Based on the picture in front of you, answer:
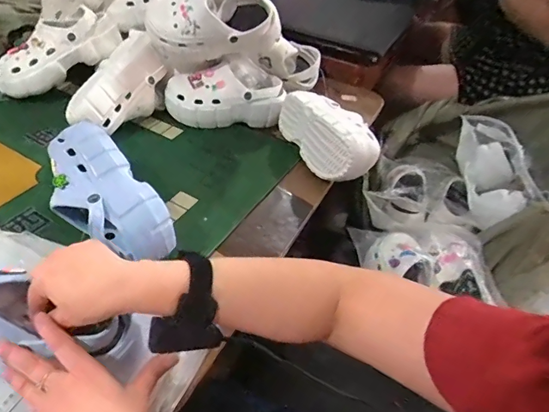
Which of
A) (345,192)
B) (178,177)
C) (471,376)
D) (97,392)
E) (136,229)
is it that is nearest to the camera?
(471,376)

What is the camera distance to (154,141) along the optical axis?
82.6 cm

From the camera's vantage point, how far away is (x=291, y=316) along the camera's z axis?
15.98 inches

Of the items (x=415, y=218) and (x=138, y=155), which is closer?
(x=138, y=155)

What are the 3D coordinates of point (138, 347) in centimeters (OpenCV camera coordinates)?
(-14.6, 15.1, 43.7)

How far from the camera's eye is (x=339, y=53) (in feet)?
3.608

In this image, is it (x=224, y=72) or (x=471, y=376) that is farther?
(x=224, y=72)

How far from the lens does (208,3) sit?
0.754 metres

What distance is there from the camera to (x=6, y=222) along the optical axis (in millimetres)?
623

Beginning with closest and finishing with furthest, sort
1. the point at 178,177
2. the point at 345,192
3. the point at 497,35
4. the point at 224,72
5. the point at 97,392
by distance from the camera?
the point at 97,392 < the point at 178,177 < the point at 224,72 < the point at 345,192 < the point at 497,35

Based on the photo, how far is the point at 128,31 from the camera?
0.950 meters

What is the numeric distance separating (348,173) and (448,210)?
1.325ft

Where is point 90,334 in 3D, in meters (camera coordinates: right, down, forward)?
(-0.180, 0.126, 0.395)

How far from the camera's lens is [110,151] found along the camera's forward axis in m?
0.590

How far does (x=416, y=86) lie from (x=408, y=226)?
0.678m

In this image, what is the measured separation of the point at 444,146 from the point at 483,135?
1.280 feet

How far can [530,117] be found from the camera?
1249 millimetres

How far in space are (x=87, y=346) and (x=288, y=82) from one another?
729 mm

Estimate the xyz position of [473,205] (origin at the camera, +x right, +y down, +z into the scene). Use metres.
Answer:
(0.452, -0.002, 0.992)

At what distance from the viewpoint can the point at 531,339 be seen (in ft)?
0.931

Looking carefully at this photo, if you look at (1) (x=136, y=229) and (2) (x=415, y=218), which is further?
(2) (x=415, y=218)

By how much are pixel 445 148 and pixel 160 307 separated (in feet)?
4.237

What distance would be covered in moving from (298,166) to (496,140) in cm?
55.1
